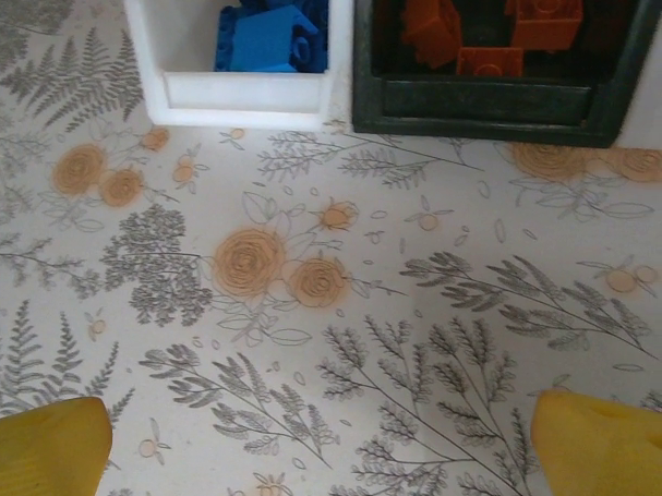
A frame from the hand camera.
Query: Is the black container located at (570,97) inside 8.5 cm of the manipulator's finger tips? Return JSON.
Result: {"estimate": false}
